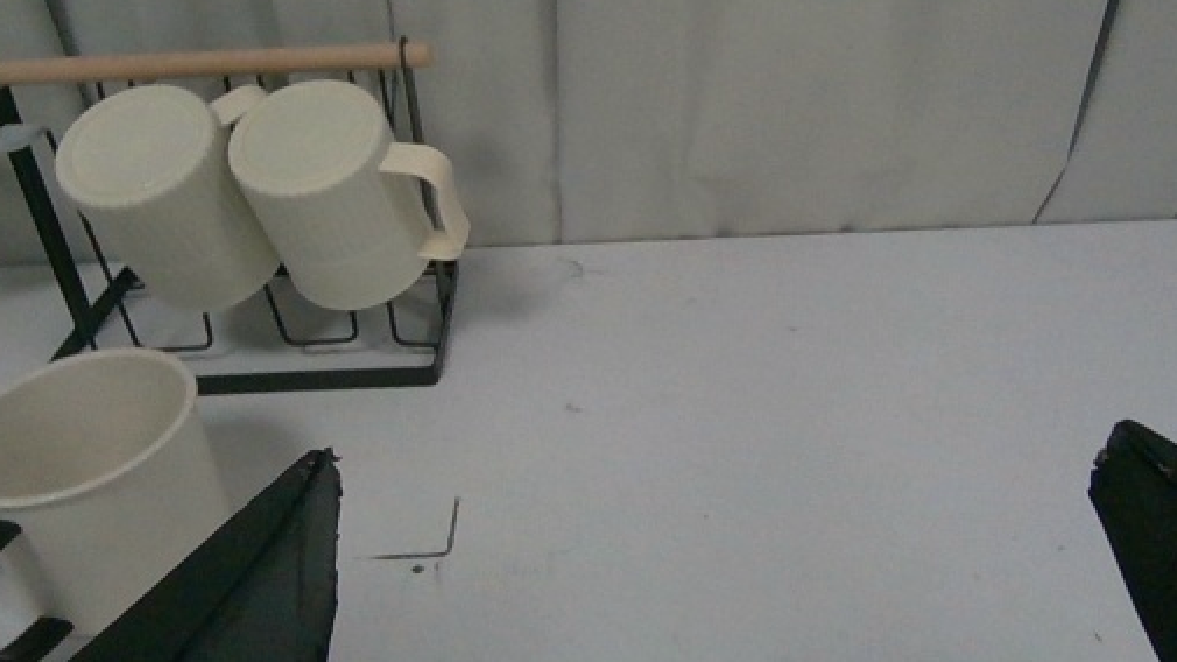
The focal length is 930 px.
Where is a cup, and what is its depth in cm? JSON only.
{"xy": [332, 187], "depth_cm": 41.9}
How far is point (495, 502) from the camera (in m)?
0.445
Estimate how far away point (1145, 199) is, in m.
0.644
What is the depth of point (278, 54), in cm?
48.8
